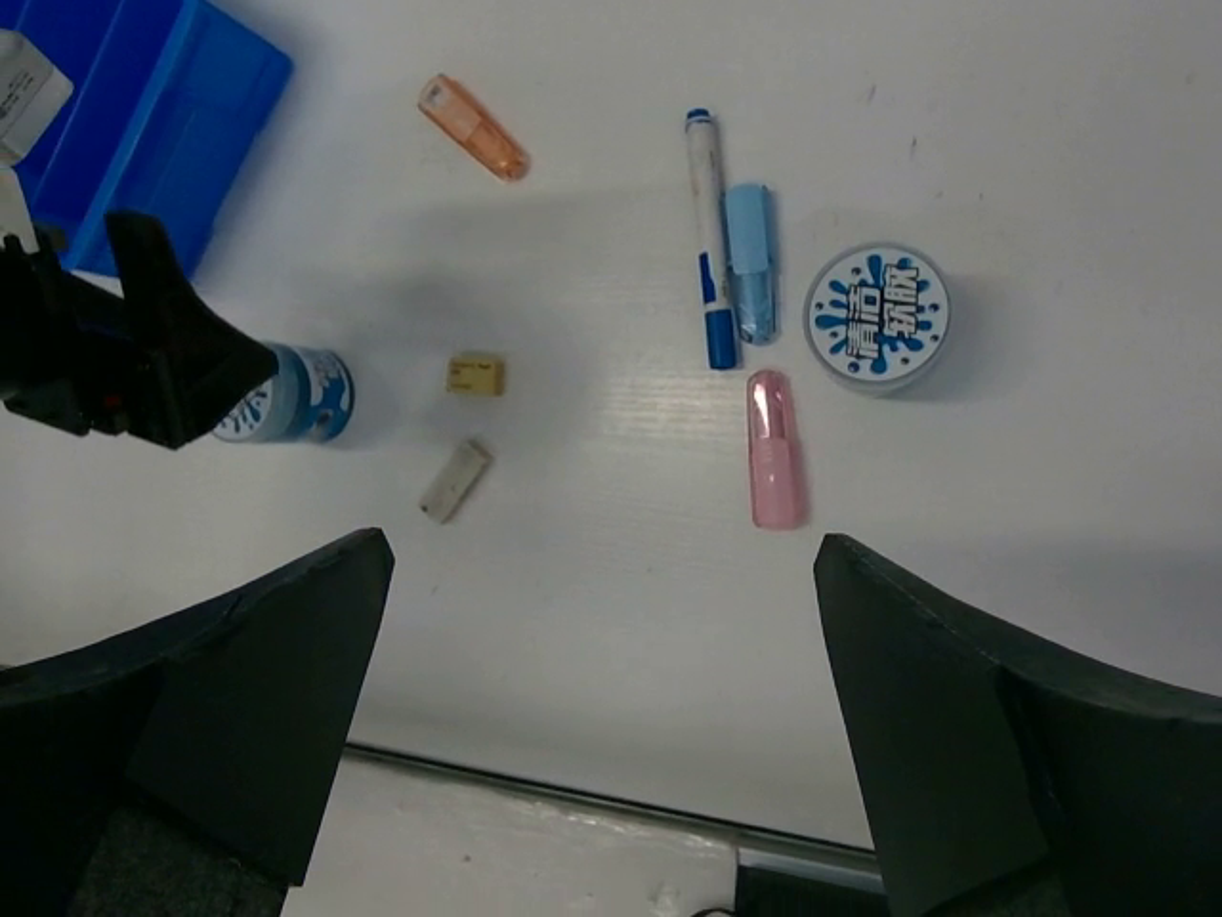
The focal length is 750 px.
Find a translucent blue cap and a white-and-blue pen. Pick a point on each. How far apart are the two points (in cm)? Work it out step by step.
Translucent blue cap: pixel (749, 201), depth ≈ 40.0 cm
White-and-blue pen: pixel (701, 132), depth ≈ 41.0 cm
Difference in the image plane ≈ 4.8 cm
Depth difference = 41.0 − 40.0 = 1.0 cm
Total distance = √(difference in the image plane² + depth difference²) = √(4.8² + 1.0²) = 4.9 cm
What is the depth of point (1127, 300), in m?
0.35
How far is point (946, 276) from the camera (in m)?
0.38
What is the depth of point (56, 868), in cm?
6.8
